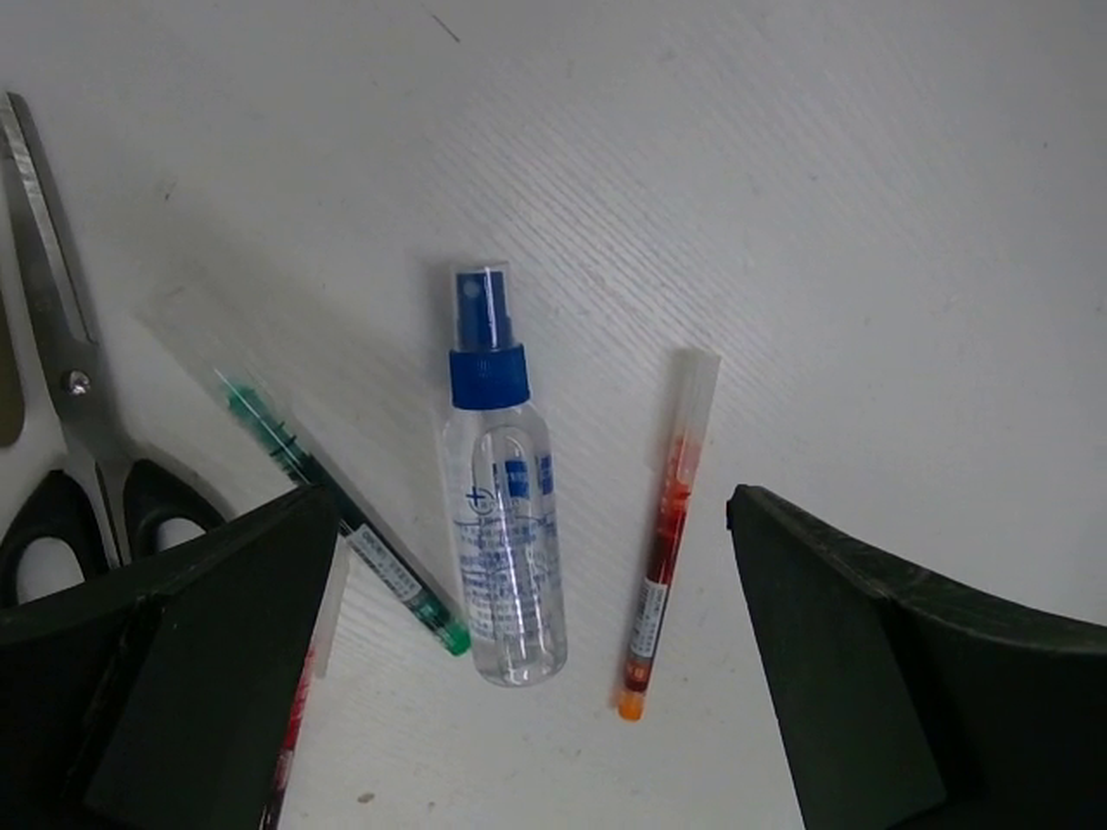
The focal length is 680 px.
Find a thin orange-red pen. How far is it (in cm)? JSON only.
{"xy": [697, 388], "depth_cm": 23.5}
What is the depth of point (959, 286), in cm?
25.5
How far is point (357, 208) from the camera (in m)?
0.191
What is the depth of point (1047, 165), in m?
0.252
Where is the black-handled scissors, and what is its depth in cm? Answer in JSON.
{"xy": [106, 485], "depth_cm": 18.8}
